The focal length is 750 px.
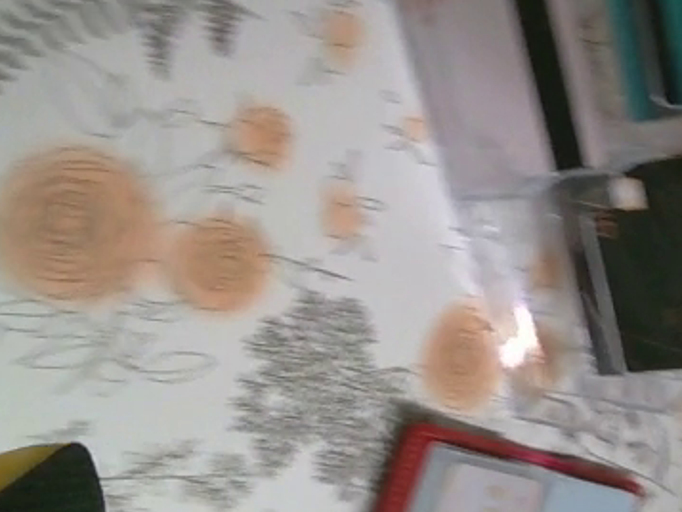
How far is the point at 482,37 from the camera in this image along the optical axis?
9.31 inches

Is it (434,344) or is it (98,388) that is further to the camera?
(434,344)

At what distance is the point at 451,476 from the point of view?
0.270m

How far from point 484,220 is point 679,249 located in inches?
2.82

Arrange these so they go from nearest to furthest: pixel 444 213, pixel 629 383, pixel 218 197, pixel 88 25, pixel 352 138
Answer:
pixel 88 25 → pixel 218 197 → pixel 352 138 → pixel 444 213 → pixel 629 383

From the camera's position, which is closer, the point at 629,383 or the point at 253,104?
the point at 253,104

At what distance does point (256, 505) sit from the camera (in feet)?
0.786

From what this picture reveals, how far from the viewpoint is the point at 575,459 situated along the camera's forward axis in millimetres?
325

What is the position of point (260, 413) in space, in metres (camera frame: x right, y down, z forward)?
(-0.024, 0.048, 0.236)

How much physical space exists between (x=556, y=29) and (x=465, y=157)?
5.8 centimetres

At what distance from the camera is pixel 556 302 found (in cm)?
30.6

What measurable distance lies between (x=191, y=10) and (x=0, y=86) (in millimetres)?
53

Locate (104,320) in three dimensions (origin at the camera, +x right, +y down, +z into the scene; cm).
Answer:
(-6.2, 1.6, 20.8)

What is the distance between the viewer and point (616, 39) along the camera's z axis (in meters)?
0.235

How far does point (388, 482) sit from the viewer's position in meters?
0.267

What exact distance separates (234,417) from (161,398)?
24mm

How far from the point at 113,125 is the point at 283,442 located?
4.29 inches

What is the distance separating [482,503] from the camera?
27.9cm

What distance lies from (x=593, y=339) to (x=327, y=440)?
0.353 ft

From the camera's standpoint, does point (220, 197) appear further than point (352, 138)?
No

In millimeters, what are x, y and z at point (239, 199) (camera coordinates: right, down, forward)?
(-29, -17, 224)

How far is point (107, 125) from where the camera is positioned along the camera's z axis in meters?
0.202

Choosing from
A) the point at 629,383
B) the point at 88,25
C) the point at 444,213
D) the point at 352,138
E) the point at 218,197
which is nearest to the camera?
the point at 88,25
